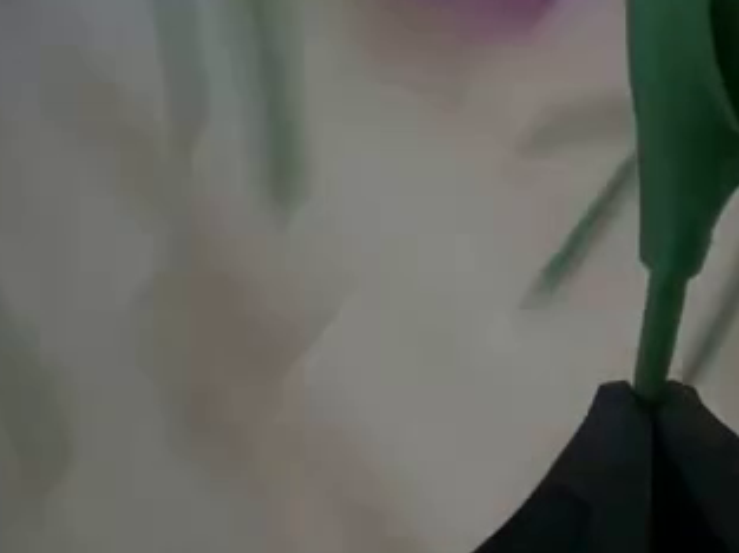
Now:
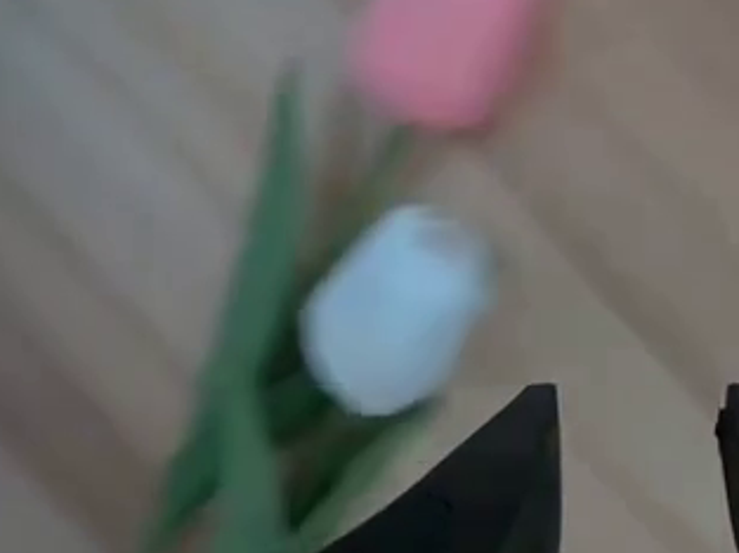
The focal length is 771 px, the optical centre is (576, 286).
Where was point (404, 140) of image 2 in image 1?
out of view
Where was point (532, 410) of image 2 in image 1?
on the gripper
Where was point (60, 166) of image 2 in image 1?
out of view
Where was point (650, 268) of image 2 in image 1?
out of view
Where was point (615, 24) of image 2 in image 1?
out of view
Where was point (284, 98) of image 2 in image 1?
out of view
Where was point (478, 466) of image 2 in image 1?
on the gripper
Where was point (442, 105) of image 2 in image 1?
out of view
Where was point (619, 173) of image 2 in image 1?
out of view
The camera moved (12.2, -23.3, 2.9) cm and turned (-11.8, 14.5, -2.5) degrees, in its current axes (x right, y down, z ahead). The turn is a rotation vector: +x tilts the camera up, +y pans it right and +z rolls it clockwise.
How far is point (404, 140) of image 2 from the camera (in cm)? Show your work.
Same point in image 1: out of view, so can't triangulate
Depth by eye ≈ 18.9 cm
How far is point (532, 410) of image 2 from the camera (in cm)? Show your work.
Same point in image 1: it moves with the camera, so can't triangulate
Depth by eye ≈ 9.3 cm
